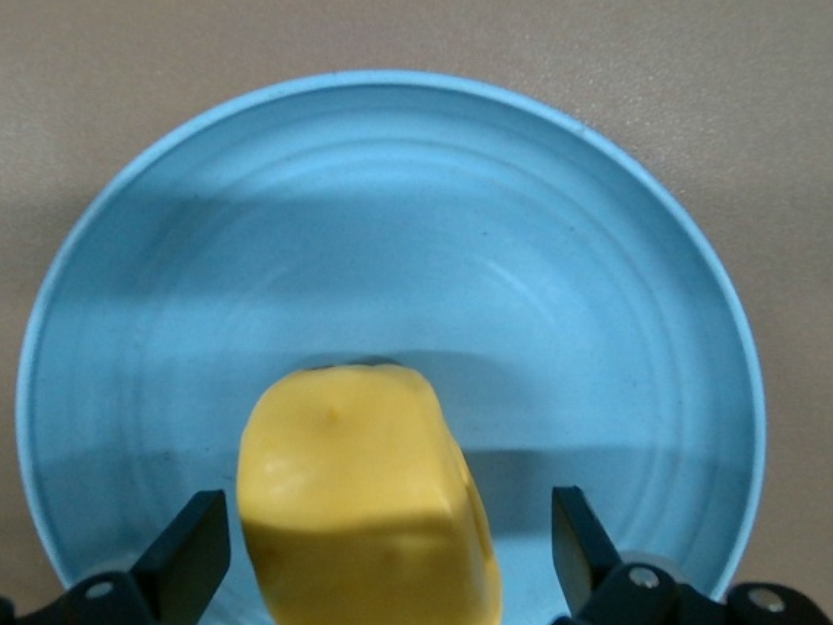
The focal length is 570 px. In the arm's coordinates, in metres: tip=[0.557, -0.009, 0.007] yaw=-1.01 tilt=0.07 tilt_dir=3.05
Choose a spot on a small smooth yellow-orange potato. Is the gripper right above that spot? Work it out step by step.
Small smooth yellow-orange potato: at (368, 507)
Where the gripper would land: (390, 504)
Offset right in the image ≈ -0.001 m
Offset up in the image ≈ 0.019 m
Image right, in the arm's axes = (cos(yaw), sin(yaw)) = (cos(-1.01), sin(-1.01)) = (0.532, -0.847)
Image up, in the arm's axes = (-sin(yaw), cos(yaw)) = (0.847, 0.532)
Move = offset right × image right + offset up × image up = -0.001 × (0.532, -0.847) + 0.019 × (0.847, 0.532) = (0.016, 0.011) m
Target = tip + move = (0.557, -0.009) + (0.016, 0.011) = (0.573, 0.002) m
Distance to move = √(0.016² + 0.011²) = 0.019 m
Lined up (within 0.02 m)? 0.019 < 0.02, so yes
